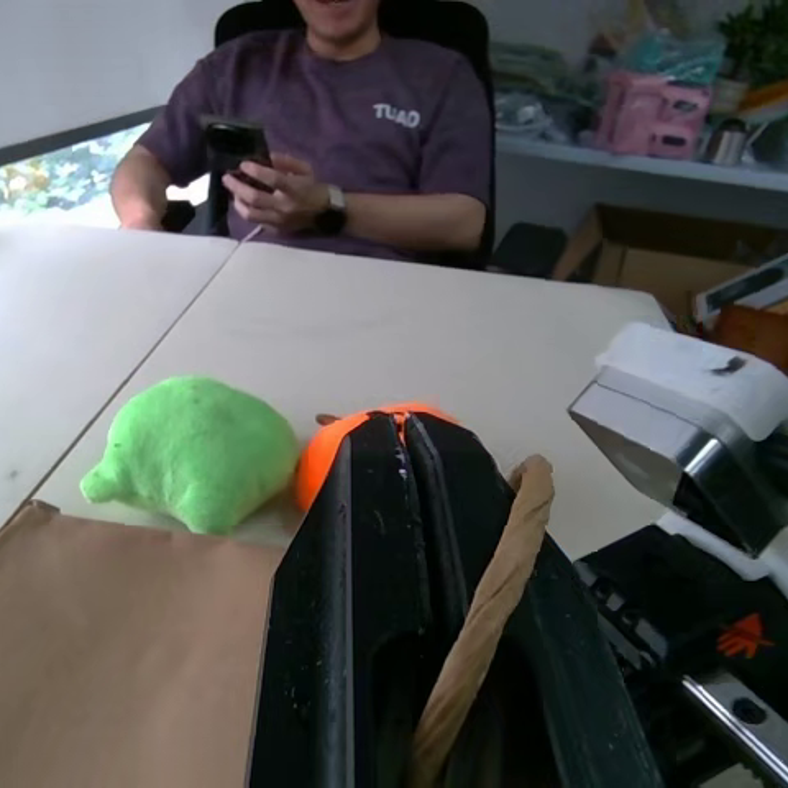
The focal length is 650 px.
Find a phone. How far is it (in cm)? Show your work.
Pixel: (233, 140)
Edges: (208, 156), (267, 153)
Size in the image = sqrt((267 - 208)**2 + (156 - 153)**2) = 59 px
Real size ~ 8.1 cm
Depth = focal length * real size / size in the image = 650 * 8.1 / 59 = 89.2 cm
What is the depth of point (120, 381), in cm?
41.1
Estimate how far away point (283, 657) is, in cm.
5.8
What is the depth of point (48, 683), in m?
0.218
